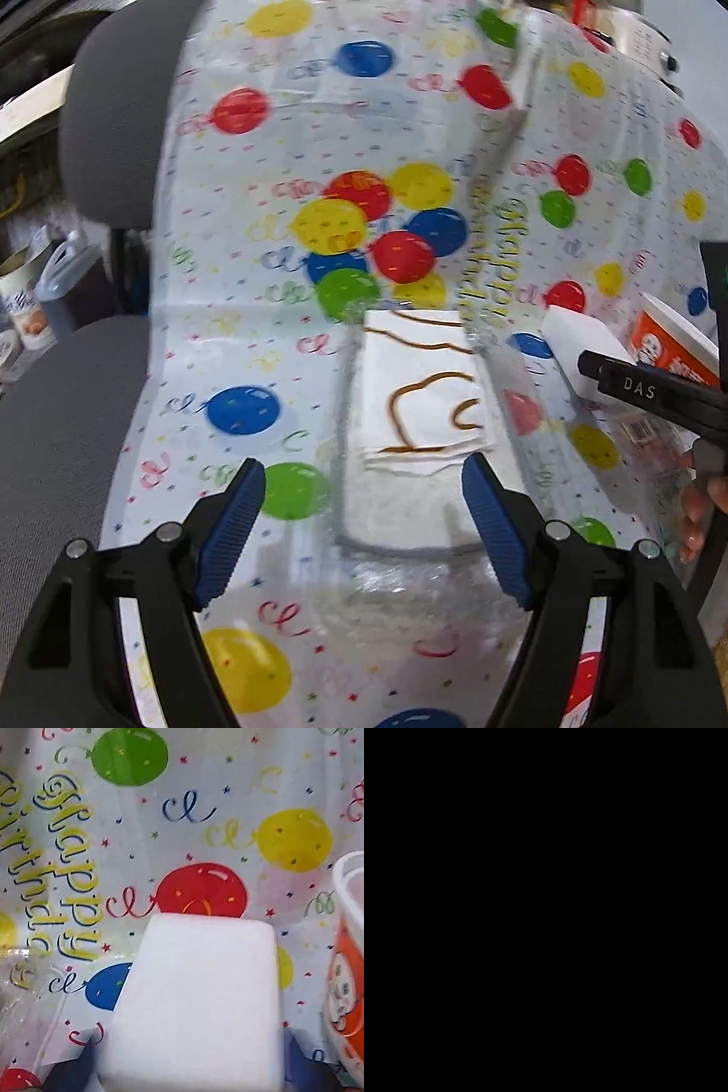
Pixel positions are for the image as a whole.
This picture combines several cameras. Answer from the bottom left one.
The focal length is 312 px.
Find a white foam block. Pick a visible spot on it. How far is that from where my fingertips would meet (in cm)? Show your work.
Where the fingertips would meet: at (192, 1040), depth ~ 12.9 cm
White foam block: at (194, 1016), depth ~ 11.6 cm
Forward = object depth - fingertip depth = 11.6 - 12.9 = -1.3 cm
Right of the fingertips ~ 0.1 cm
Down from the fingertips ~ -1.3 cm
Total distance = sqrt(forward**2 + right**2 + down**2) = sqrt((-1.3)**2 + 0.1**2 + (-1.3)**2) = 1.8 cm
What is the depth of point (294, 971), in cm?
18.0
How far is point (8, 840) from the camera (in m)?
0.157
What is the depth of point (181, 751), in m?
0.138
